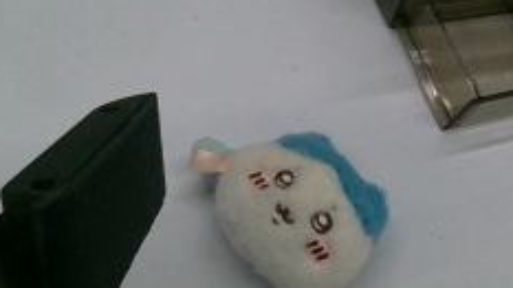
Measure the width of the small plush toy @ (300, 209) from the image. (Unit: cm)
6.5 centimetres or so.
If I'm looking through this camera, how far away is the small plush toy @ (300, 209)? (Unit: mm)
It's 168 millimetres away.
